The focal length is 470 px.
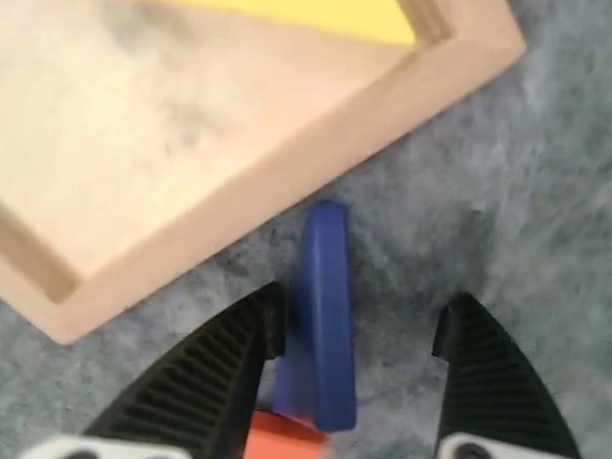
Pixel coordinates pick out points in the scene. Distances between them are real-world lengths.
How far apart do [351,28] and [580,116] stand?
53 mm

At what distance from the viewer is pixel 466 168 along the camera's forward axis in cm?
10.8

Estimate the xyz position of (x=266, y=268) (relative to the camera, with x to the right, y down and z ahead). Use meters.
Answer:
(-0.010, 0.010, 0.122)

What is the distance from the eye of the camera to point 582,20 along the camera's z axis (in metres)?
0.093

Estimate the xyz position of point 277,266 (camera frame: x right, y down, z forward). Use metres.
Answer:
(-0.007, 0.010, 0.122)

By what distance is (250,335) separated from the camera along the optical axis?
105 millimetres

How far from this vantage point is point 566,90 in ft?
0.326

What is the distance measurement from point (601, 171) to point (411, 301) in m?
0.054

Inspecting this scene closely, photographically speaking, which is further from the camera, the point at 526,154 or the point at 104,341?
the point at 104,341

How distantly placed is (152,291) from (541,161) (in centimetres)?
9.9

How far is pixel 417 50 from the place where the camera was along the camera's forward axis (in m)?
0.093

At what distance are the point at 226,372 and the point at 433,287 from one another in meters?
0.058

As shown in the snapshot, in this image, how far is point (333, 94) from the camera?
0.332ft

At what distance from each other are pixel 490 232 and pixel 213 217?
2.64 inches

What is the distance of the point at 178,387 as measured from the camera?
0.090 meters

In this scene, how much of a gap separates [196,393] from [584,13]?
0.346ft

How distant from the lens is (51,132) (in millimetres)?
107

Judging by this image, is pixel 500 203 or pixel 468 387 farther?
pixel 500 203

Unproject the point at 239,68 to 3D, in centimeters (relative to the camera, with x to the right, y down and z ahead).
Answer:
(-1.4, -3.4, 10.0)

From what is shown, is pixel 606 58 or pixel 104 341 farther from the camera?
pixel 104 341

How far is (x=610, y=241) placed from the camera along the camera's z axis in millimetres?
116
